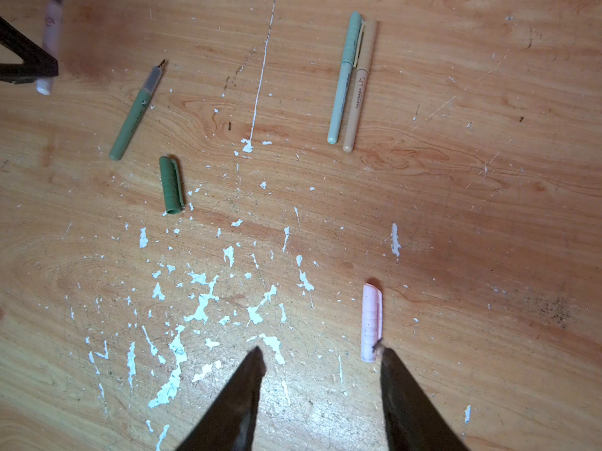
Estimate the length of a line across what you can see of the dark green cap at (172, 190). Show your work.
Actual size ≈ 5.9 cm
Edges: (167, 156), (176, 213)
Size in the image = √((176 − 167)² + (213 − 156)²) = 58 px
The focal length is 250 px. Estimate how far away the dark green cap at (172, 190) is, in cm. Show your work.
Depth = focal length × actual size / size in the image = 250 × 5.9 / 58 = 25.4 cm
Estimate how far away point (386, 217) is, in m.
0.24
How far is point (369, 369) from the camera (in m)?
0.22
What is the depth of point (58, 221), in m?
0.28
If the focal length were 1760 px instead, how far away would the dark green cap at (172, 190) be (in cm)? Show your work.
Depth = focal length × actual size / size in the image = 1760 × 5.9 / 58 = 179.0 cm
